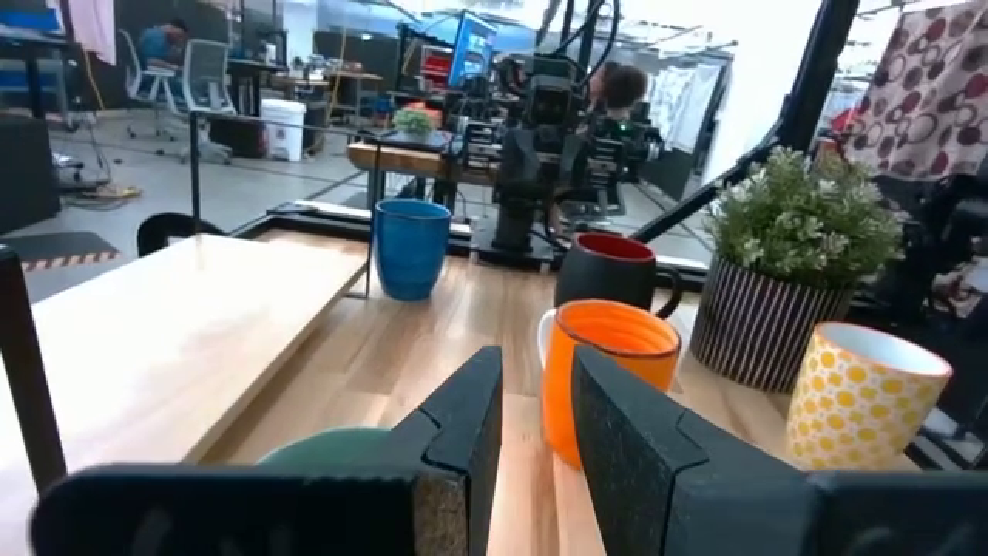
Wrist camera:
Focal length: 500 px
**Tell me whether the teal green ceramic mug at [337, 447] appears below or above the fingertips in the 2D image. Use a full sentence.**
In the 2D image, the teal green ceramic mug at [337, 447] is below the fingertips.

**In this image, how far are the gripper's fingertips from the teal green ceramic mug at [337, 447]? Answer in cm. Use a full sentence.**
The teal green ceramic mug at [337, 447] sits 14.0 centimetres from the gripper's fingertips.

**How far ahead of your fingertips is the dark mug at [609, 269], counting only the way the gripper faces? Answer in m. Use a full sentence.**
The forward distance from the fingertips along the gripper's axis to the dark mug at [609, 269] is 0.364 metres.

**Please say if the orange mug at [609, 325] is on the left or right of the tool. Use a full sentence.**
Measured against the claw, the orange mug at [609, 325] lies right.

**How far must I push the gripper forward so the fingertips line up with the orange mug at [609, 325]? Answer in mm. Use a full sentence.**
The along-axis distance from the fingertips to the orange mug at [609, 325] works out to 253 millimetres.

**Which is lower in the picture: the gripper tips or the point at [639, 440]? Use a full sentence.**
In the picture, the point at [639, 440] appears lower than the gripper tips.

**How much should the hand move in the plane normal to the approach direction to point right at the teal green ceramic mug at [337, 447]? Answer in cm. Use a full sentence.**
The alignment correction needed for the teal green ceramic mug at [337, 447] in the gripper's own frame is 7.9 centimetres left and 8.4 centimetres down.

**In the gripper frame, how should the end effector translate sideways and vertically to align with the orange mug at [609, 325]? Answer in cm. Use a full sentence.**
The sideways and vertical offset from the gripper's axis to the orange mug at [609, 325] is 7.4 centimetres right and 10.6 centimetres down.

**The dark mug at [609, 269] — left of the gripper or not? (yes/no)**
No.

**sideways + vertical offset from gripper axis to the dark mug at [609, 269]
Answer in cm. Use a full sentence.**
To line the gripper up with the dark mug at [609, 269] in its own frame, it should move 9.7 centimetres right and 9.8 centimetres down.

